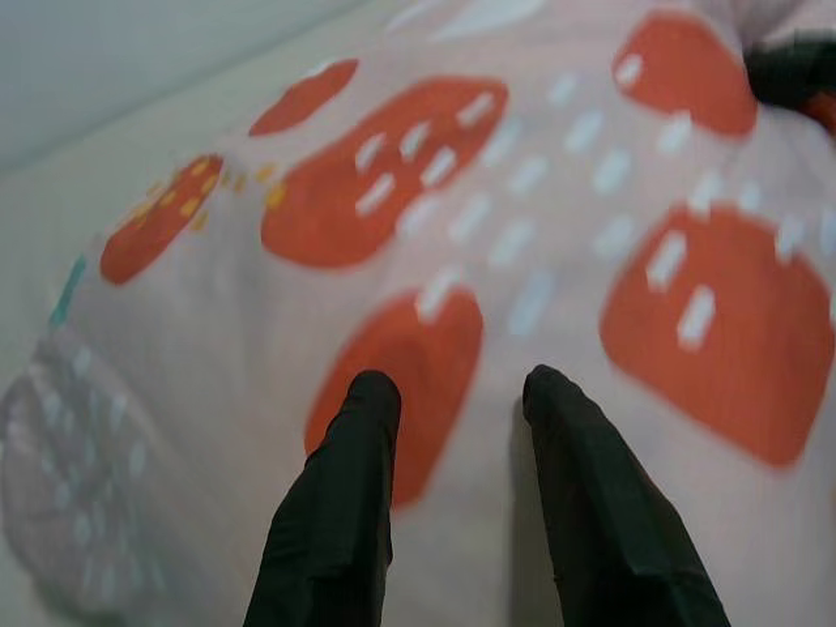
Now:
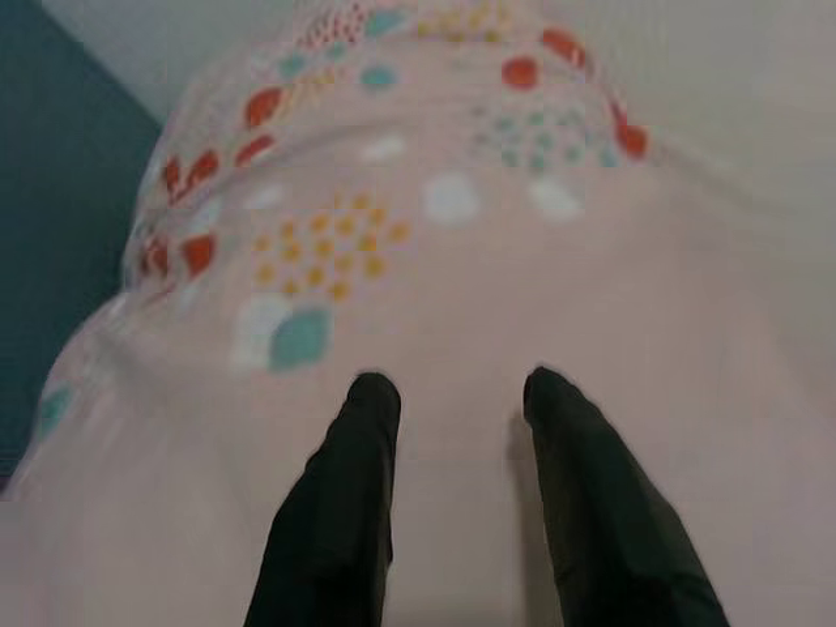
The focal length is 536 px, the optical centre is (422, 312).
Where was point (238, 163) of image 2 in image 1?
out of view
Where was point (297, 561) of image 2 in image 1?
on the gripper
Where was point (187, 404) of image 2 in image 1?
out of view
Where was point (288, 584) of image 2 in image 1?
on the gripper
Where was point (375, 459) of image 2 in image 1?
on the gripper
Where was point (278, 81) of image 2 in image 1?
out of view
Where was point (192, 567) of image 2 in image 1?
out of view
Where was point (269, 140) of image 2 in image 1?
out of view
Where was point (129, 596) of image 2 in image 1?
out of view
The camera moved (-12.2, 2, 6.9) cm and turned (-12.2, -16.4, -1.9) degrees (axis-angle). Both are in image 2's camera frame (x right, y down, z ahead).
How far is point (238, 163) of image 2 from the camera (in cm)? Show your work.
In image 1: out of view, so can't triangulate
Depth by eye ≈ 28.3 cm
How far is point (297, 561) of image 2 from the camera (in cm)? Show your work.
In image 1: it moves with the camera, so can't triangulate
Depth by eye ≈ 6.3 cm
